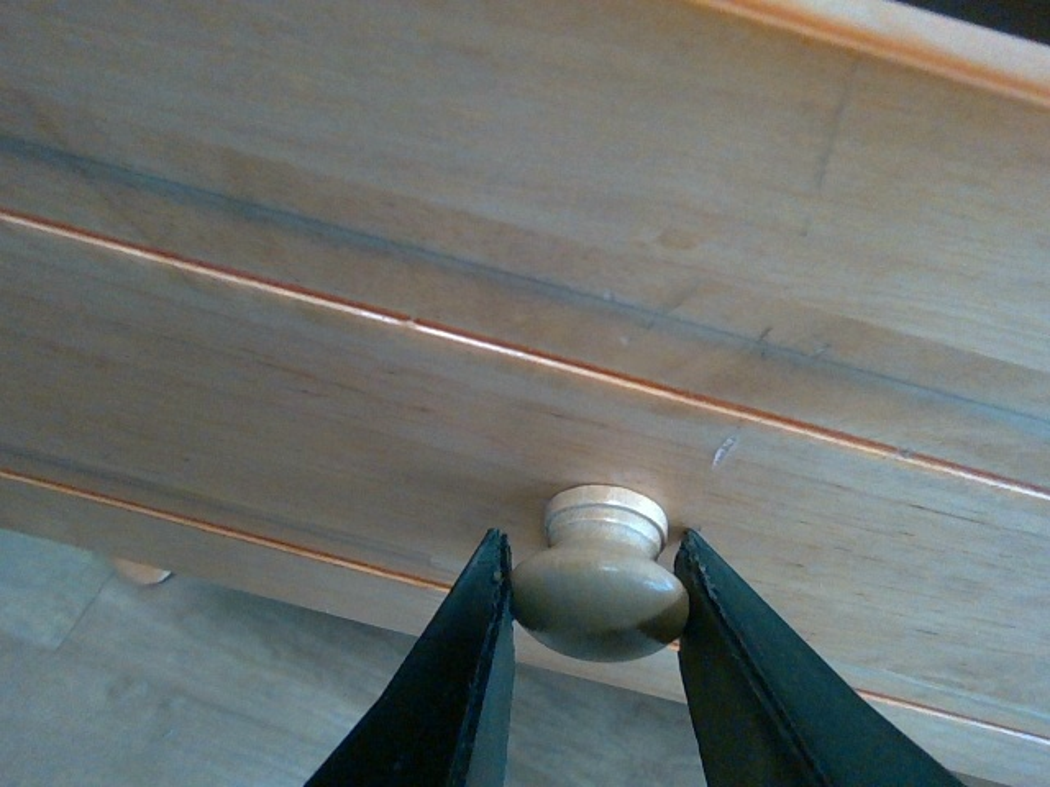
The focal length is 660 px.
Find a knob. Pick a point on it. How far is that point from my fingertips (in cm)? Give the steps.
Where the fingertips would meet: at (578, 547), depth ~ 10.0 cm
Knob: at (596, 597), depth ~ 8.3 cm
Ahead = object depth - fingertip depth = 8.3 - 10.0 = -1.7 cm
Right of the fingertips ~ 0.1 cm
Down from the fingertips ~ 0.3 cm
Straight-line distance = sqrt(ahead**2 + right**2 + down**2) = sqrt((-1.7)**2 + 0.1**2 + 0.3**2) = 1.7 cm
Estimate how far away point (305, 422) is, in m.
0.09
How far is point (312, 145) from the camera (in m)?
0.06
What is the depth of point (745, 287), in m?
0.07
